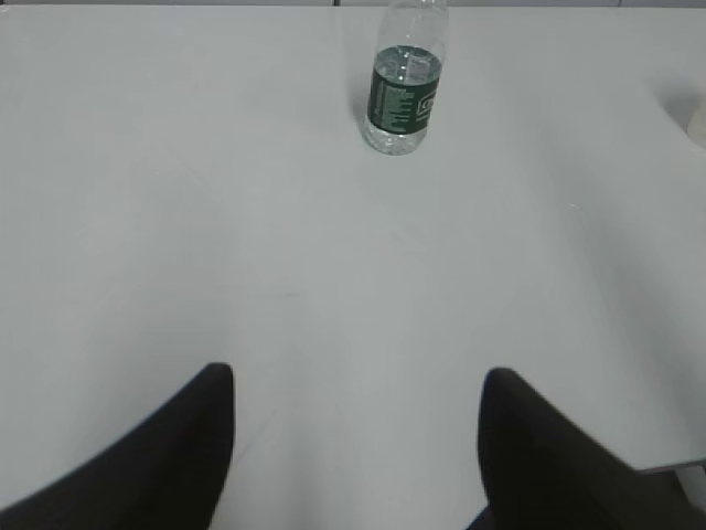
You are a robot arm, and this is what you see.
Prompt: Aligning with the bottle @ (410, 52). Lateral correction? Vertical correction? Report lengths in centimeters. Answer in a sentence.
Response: Correction is 4.1 cm to the right and 6.1 cm up.

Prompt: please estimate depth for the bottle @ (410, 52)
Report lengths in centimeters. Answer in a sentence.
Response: It's about 43.3 cm away.

